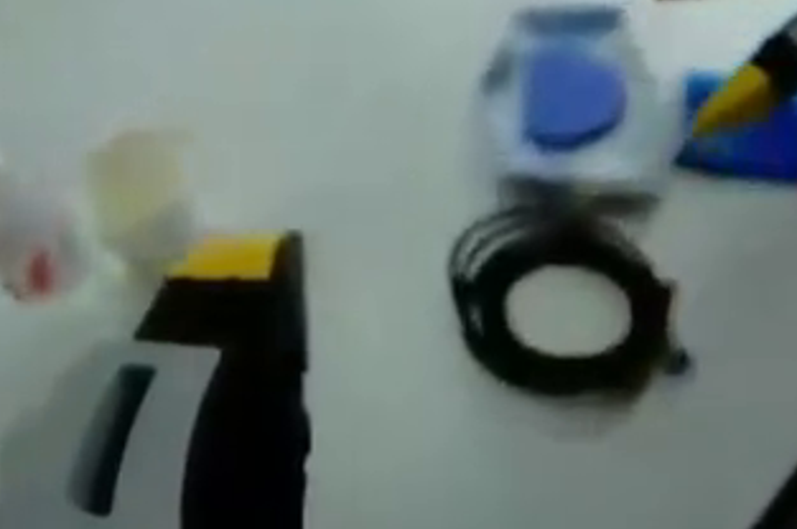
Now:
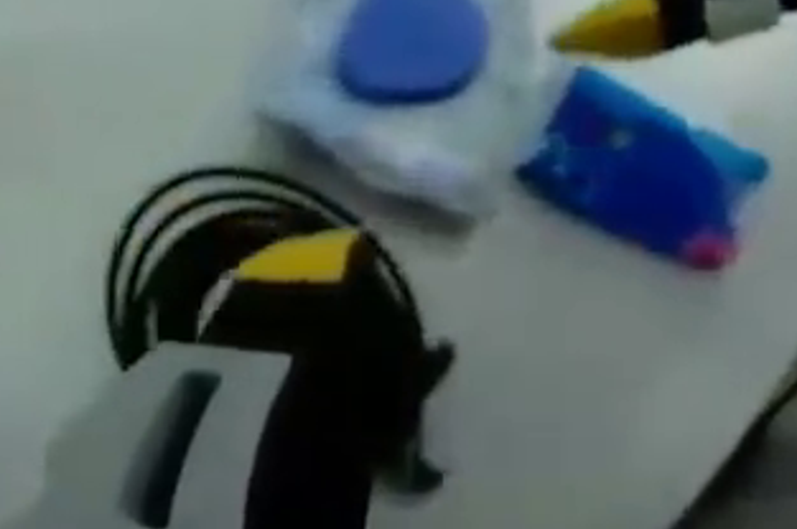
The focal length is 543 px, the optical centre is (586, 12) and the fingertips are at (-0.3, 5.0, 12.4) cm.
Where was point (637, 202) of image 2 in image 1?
[763, 154]
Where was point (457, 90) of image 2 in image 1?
[616, 122]
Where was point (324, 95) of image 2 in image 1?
[533, 154]
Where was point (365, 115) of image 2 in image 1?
[566, 157]
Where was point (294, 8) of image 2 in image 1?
[481, 109]
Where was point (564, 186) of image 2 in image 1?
[708, 159]
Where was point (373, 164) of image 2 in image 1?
[583, 184]
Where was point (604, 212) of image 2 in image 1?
[742, 167]
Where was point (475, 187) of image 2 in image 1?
[651, 177]
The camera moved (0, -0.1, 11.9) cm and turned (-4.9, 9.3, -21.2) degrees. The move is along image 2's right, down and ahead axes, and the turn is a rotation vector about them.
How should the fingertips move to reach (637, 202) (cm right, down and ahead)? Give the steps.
Same point in image 1: (763, 154)
Lens distortion: too large to triangulate
Depth ≈ 26.2 cm
Right of the camera ≈ 2.6 cm
Down from the camera ≈ 9.6 cm
From the fingertips = (right, down, depth) − fingertips = (2.6, 9.6, 26.2) − (-0.3, 5.0, 12.4) = (2.9, 4.6, 13.8) cm
Is that point where the fingertips would close? no
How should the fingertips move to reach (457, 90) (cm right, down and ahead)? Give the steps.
Same point in image 1: (616, 122)
Lens distortion: small
With the camera's turn undone = (616, 122) rotated by (4.9, -9.3, 21.2) degrees = (496, 63)
Disparity in x = 496 − 457 = 39 px
Pixels from centre = 496 − 586 = -90 px
Depth = (focal length × move right − pixels from centre × move ahead) / disparity = (543 × 0 − (-90) × 11.9) / 39 = (0 − (-1071)) / 39 = 1071 / 39 = 27.5 cm
Right of the camera ≈ -6.7 cm
Down from the camera ≈ 4.0 cm
From the fingertips = (right, down, depth) − fingertips = (-6.7, 4.0, 27.5) − (-0.3, 5.0, 12.4) = (-6.4, -1.0, 15.1) cm
Is that point where the fingertips would close? no
